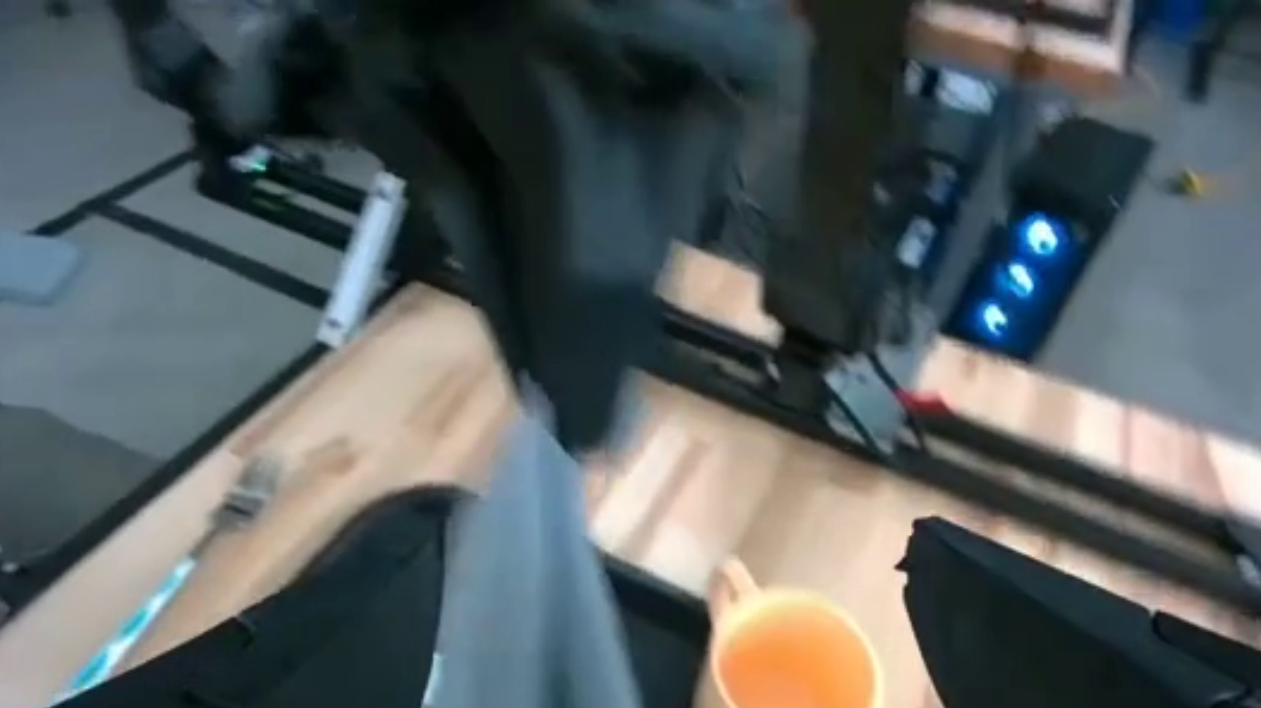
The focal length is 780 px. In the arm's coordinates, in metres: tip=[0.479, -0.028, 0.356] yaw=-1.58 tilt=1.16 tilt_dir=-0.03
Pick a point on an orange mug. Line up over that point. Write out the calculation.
Orange mug: at (793, 682)
Going straight down, the gripper lands: below the image
Offset right in the image ≈ 0.107 m
Offset up in the image ≈ 0.157 m
Image right, in the arm's axes = (cos(yaw), sin(yaw)) = (cos(-1.58), sin(-1.58)) = (-0.009, -1.000)
Image up, in the arm's axes = (-sin(yaw), cos(yaw)) = (1.000, -0.009)
Move = offset right × image right + offset up × image up = 0.107 × (-0.009, -1.000) + 0.157 × (1.000, -0.009) = (0.156, -0.108) m
New position = tip + move = (0.479, -0.028) + (0.156, -0.108) = (0.635, -0.136) m
Length of the move = √(0.156² + (-0.108)²) = 0.190 m
Already lined up (within 0.02 m)? 0.190 ≥ 0.02, so no
